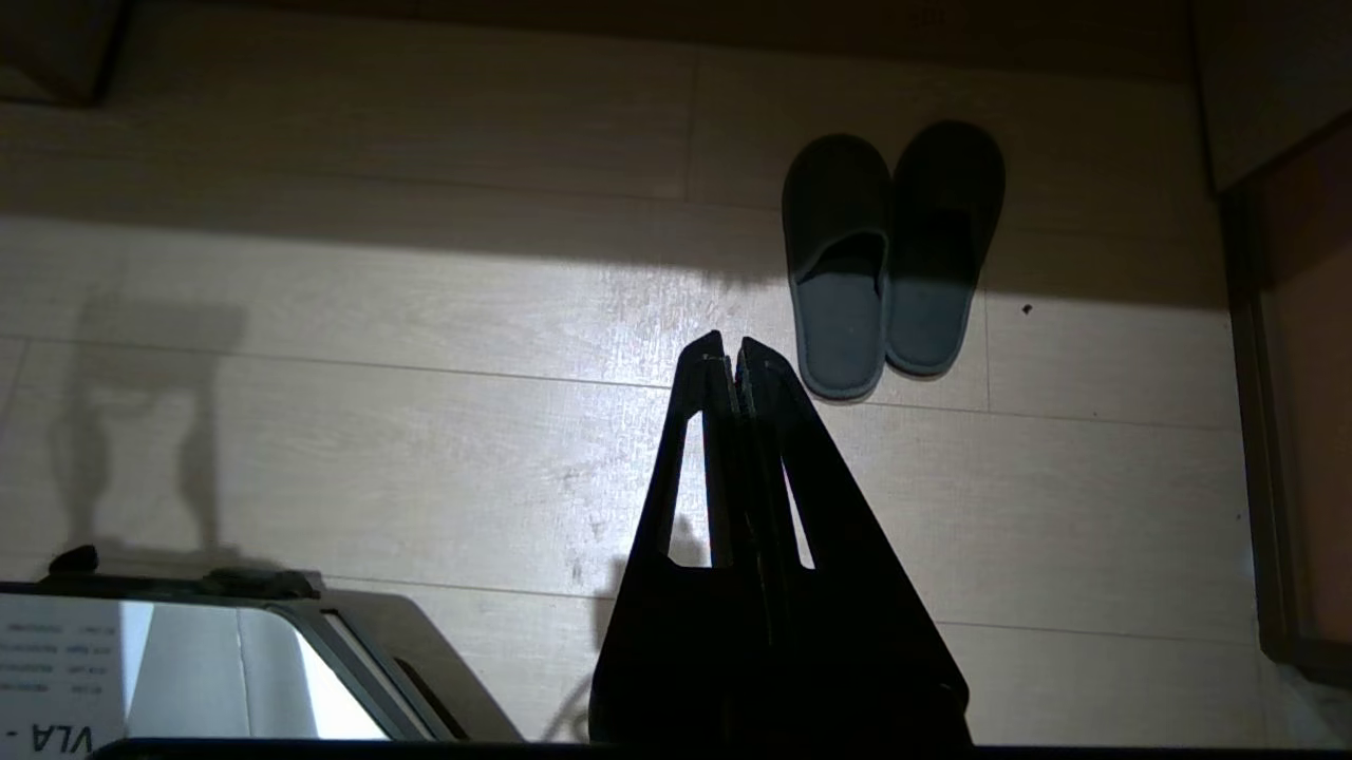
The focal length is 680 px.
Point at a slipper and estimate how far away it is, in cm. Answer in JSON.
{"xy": [838, 186], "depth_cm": 65.0}
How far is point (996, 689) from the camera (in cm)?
59.7
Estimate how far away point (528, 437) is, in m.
0.637
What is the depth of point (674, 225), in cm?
68.9
